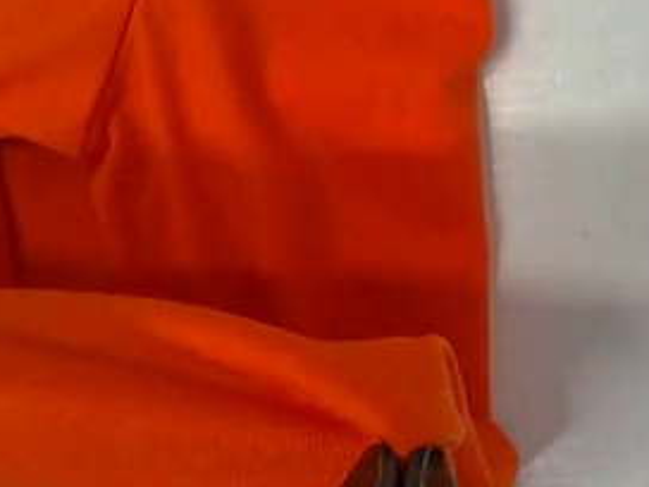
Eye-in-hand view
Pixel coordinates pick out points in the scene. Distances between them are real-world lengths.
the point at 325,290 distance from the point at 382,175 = 32 mm
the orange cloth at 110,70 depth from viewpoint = 244 mm
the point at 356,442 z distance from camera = 148 mm
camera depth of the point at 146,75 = 242 mm
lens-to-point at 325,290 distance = 236 mm
